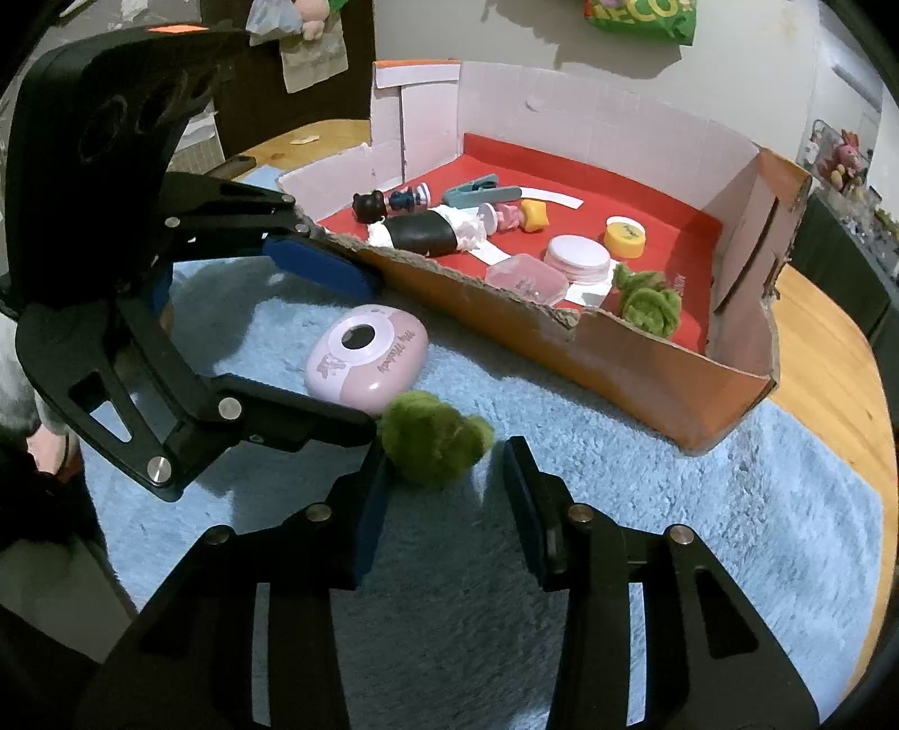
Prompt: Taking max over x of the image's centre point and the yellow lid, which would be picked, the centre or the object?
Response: the object

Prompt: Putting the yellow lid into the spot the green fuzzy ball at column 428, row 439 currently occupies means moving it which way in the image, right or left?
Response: left

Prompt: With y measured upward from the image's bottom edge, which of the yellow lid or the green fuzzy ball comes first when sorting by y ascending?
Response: the green fuzzy ball

